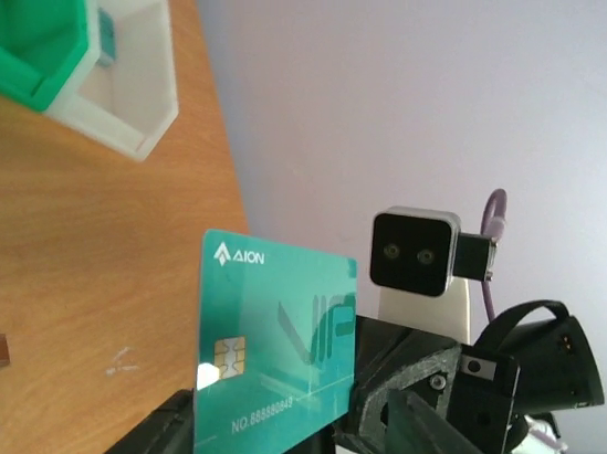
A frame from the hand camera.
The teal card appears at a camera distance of 10.9 centimetres.
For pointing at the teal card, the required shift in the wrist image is up.
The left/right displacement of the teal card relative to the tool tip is 0.5 centimetres to the left.
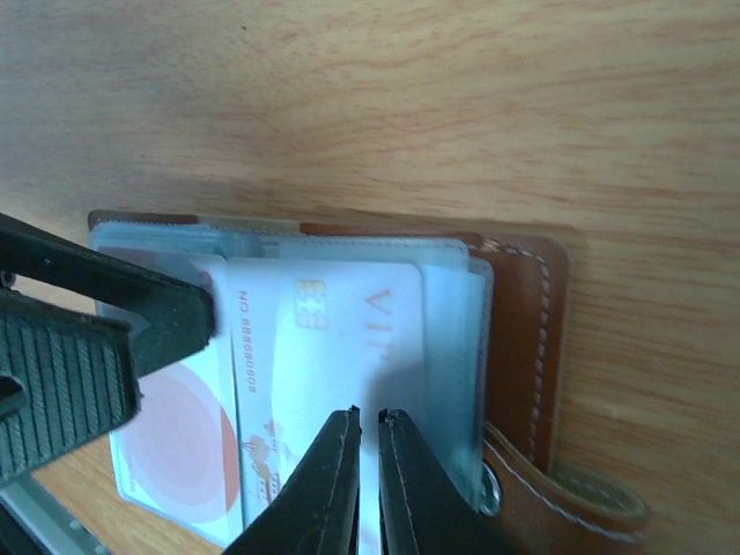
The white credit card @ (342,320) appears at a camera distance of 9.8 centimetres.
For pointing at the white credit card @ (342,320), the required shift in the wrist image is up.
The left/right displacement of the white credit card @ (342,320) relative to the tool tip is 0.6 centimetres to the left.
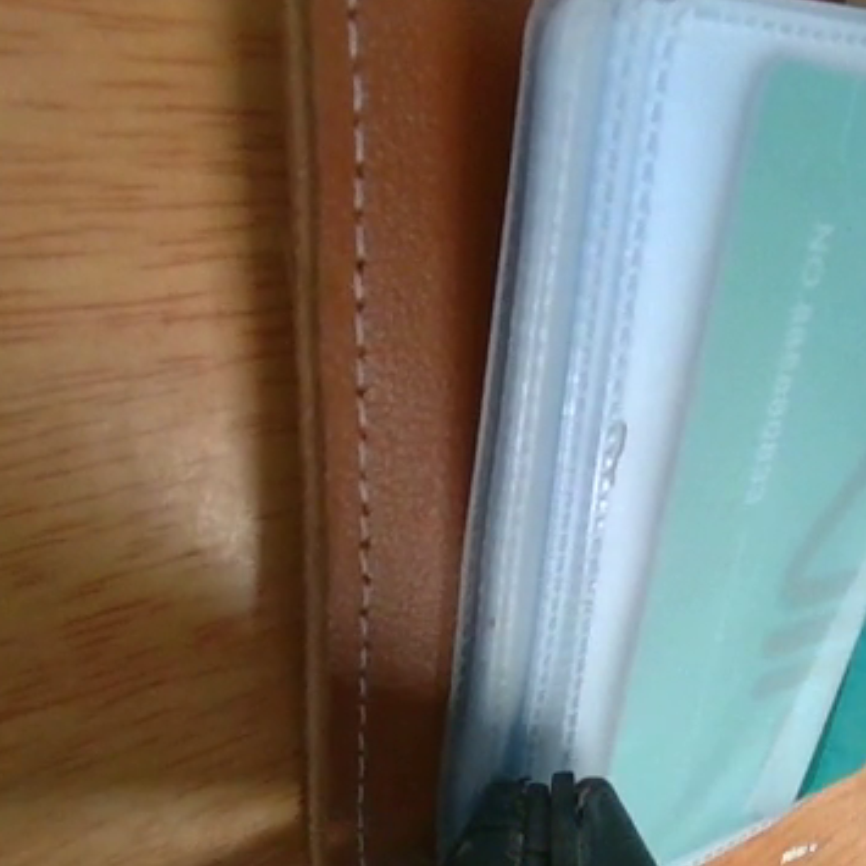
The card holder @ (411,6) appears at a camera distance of 6.3 centimetres.
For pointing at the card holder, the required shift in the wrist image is up.
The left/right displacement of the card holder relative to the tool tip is 0.9 centimetres to the left.
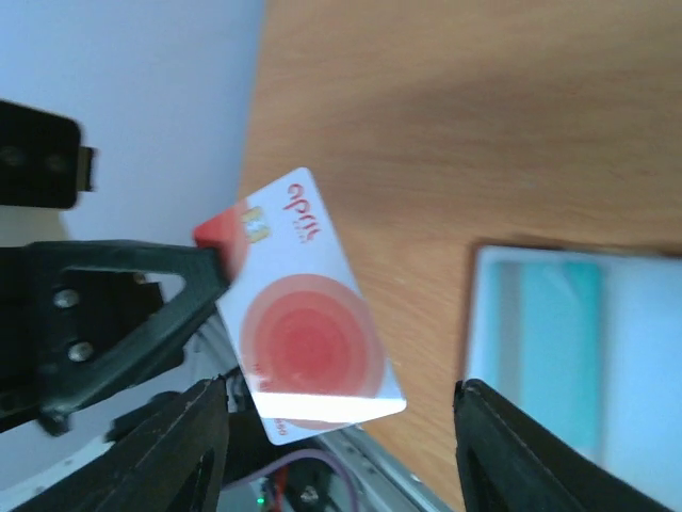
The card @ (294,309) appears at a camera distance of 14.1 centimetres.
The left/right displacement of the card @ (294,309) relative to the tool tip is 1.6 centimetres to the left.
